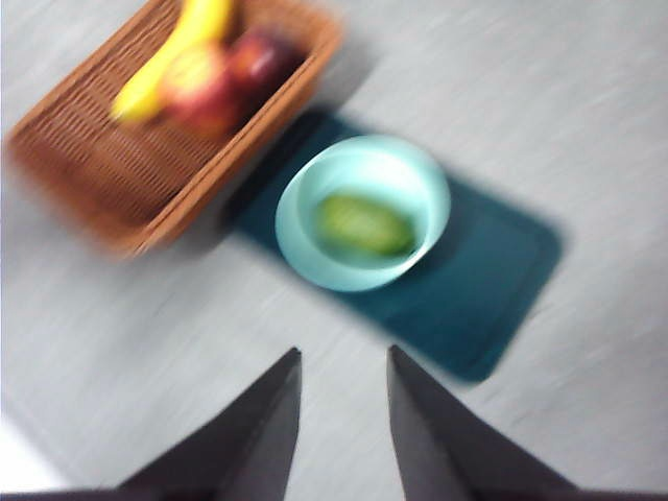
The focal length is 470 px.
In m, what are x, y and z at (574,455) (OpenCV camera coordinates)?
(0.163, 0.145, 0.332)

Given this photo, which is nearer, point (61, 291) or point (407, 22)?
point (61, 291)

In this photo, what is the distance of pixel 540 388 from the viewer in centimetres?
35.0

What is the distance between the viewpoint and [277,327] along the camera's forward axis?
39.1 cm

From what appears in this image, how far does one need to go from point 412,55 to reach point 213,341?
335 mm

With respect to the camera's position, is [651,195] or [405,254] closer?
[405,254]

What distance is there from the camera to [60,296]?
1.397ft

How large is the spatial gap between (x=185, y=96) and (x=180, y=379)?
241 mm

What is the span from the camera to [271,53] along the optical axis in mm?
419

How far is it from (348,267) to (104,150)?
282 mm

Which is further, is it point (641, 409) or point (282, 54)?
point (282, 54)

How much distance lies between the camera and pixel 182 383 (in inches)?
15.07

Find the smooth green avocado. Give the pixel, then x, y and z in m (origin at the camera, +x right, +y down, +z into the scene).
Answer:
[364,223], at (0.017, -0.019, 0.352)

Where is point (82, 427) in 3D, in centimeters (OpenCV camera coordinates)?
(-20.9, 14.4, 38.0)

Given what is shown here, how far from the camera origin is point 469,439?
0.077m

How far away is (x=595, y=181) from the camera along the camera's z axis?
15.88 inches

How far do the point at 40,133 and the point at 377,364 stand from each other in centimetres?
36.4

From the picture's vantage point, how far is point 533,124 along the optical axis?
16.92 inches
